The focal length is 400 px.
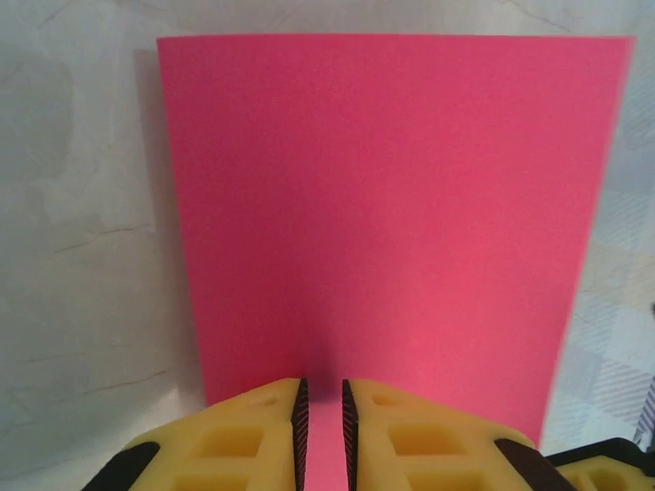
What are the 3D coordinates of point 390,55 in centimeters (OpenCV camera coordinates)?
(1.7, -4.7, 9.7)

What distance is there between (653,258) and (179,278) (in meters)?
0.454

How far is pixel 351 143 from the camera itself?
3.82 inches

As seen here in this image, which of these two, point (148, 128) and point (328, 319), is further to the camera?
point (328, 319)

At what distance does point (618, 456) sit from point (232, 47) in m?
0.183

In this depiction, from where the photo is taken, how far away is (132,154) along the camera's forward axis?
77 millimetres

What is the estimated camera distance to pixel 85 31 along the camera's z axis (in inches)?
2.68

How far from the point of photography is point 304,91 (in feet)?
0.293

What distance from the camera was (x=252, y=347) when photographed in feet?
0.326

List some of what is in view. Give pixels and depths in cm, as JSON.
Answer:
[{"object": "paper", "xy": [389, 205], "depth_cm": 10.5}]

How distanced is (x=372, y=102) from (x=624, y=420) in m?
0.591

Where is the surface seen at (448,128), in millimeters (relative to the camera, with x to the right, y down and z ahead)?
(34, -32, 108)

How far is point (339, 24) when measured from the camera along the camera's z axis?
10.0 centimetres

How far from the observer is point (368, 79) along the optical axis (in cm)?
9.6

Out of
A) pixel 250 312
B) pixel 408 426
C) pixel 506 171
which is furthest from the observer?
pixel 506 171

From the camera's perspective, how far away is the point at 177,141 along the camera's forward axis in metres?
0.080

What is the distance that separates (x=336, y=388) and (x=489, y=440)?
0.054 metres
